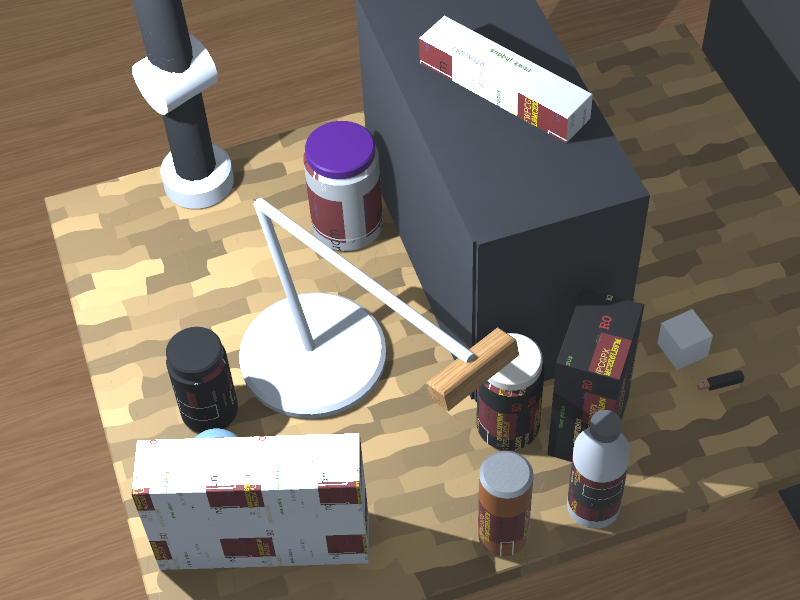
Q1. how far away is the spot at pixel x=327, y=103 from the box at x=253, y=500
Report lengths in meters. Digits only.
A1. 1.47

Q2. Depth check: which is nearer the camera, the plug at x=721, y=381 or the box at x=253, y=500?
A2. box

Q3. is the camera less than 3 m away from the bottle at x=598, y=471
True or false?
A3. True

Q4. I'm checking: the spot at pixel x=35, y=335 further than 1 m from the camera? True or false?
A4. True

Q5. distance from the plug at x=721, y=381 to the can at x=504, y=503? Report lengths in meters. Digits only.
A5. 0.34

